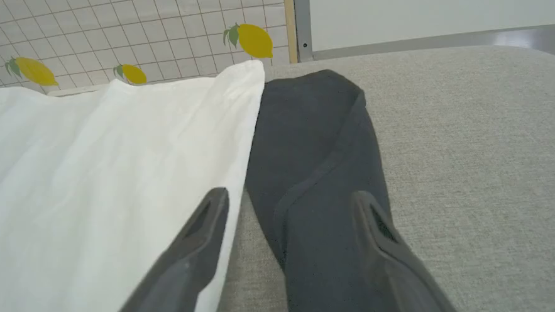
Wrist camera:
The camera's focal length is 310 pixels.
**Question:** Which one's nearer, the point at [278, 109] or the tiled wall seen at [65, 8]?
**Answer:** point at [278, 109]

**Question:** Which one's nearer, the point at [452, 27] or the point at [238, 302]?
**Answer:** point at [238, 302]

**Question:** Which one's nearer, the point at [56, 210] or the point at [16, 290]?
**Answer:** point at [16, 290]

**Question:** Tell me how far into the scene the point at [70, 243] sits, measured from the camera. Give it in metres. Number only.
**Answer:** 0.167

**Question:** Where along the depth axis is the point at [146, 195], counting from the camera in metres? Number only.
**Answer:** 0.189

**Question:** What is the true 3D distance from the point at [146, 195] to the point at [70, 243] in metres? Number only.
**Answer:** 0.047

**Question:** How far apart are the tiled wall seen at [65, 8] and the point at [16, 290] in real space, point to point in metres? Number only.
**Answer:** 0.804

